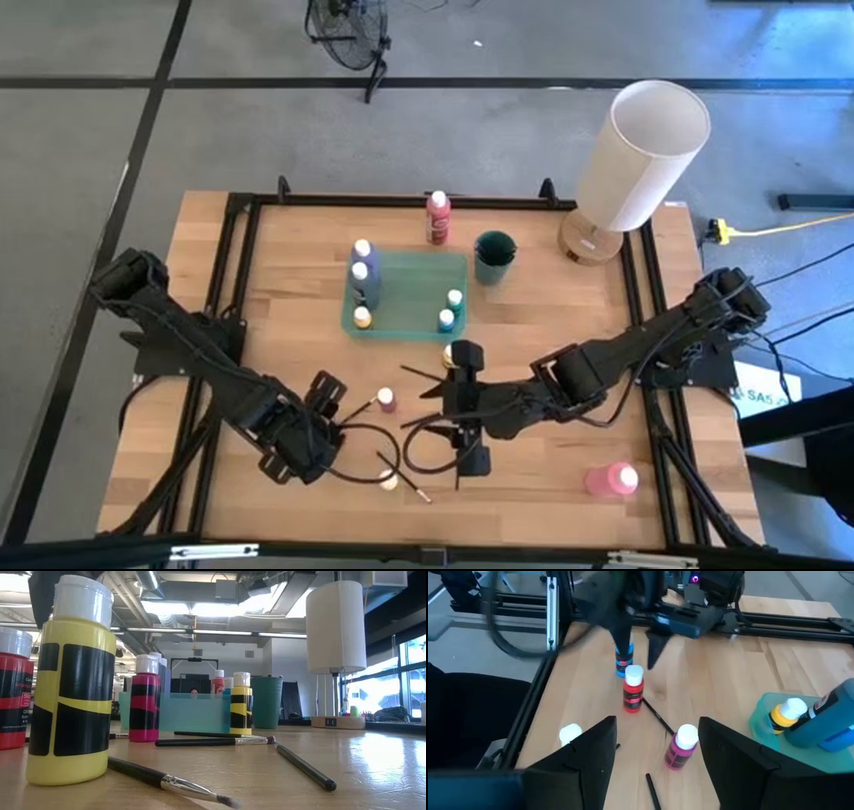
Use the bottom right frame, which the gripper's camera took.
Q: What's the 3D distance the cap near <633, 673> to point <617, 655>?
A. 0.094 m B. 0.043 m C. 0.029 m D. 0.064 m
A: A.
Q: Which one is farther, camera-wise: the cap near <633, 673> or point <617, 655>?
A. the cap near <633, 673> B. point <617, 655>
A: B.
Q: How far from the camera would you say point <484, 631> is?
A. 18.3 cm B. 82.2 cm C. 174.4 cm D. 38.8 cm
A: C.
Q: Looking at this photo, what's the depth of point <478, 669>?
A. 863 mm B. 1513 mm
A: B.
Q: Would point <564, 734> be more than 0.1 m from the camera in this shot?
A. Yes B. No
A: A.
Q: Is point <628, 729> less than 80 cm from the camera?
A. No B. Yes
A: B.
